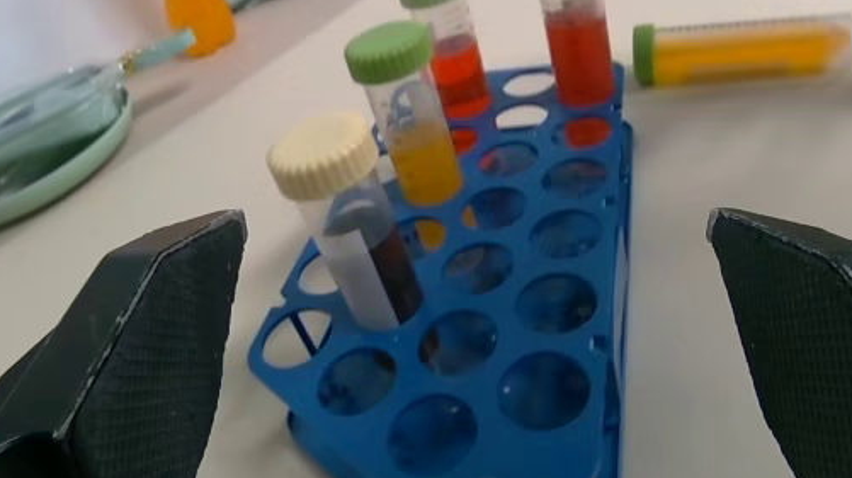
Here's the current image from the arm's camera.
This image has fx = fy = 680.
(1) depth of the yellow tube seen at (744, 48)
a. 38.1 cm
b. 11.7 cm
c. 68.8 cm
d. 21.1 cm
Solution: a
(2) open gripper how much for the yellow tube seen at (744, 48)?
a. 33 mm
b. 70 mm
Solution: a
